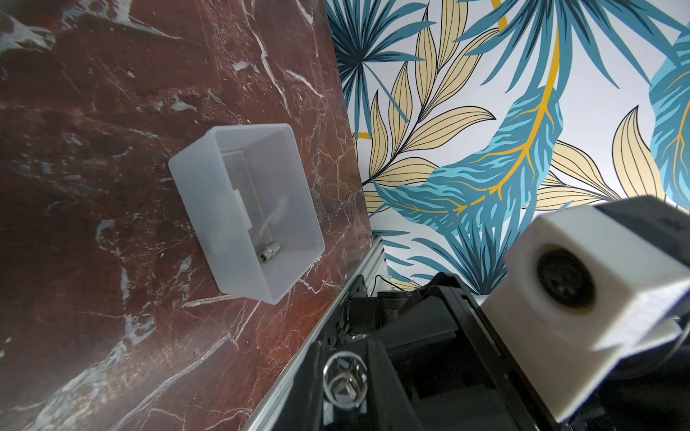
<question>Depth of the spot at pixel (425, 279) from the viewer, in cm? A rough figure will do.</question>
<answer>~74 centimeters</answer>
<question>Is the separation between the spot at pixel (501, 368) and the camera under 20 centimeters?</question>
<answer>yes</answer>
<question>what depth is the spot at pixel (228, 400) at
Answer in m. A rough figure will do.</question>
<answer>~0.24 meters</answer>
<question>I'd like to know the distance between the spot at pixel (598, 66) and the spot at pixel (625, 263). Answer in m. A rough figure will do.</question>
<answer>~0.66 meters</answer>
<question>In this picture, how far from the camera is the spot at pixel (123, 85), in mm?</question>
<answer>~191 millimeters</answer>
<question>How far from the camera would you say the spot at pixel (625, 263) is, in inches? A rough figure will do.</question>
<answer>~3 inches</answer>
